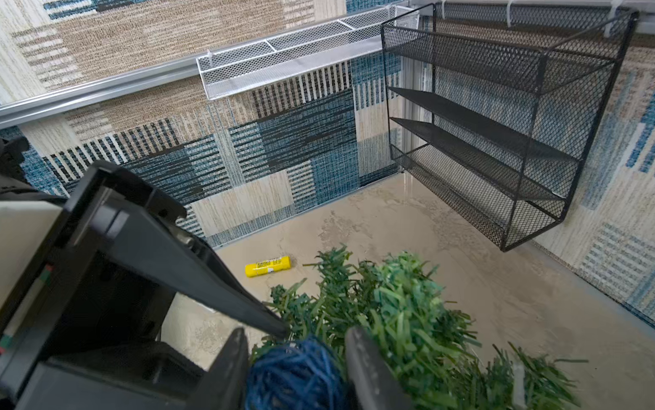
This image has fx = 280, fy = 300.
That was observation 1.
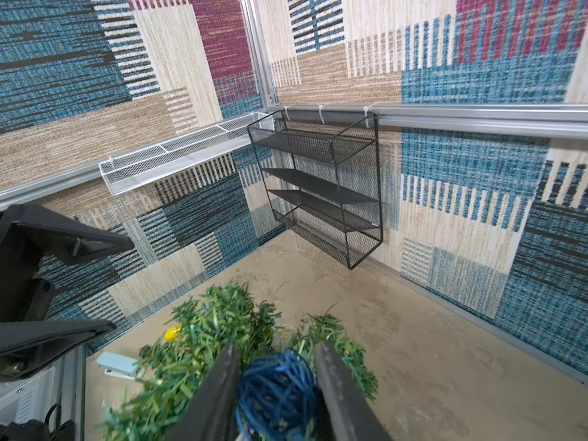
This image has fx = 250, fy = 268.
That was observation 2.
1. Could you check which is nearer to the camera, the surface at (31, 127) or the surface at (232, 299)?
the surface at (232, 299)
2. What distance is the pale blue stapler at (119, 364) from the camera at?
0.528 m
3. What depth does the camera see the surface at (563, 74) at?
0.325 m
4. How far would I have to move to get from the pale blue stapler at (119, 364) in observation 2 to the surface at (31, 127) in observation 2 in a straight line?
0.504 m
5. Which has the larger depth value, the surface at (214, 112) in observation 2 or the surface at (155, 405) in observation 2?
the surface at (214, 112) in observation 2
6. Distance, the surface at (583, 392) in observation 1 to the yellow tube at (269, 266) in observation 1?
0.510 m
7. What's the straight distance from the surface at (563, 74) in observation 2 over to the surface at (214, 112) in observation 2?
0.683 m
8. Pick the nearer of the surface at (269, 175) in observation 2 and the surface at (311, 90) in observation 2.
the surface at (311, 90) in observation 2
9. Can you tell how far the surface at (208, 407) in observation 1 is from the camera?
0.063 m
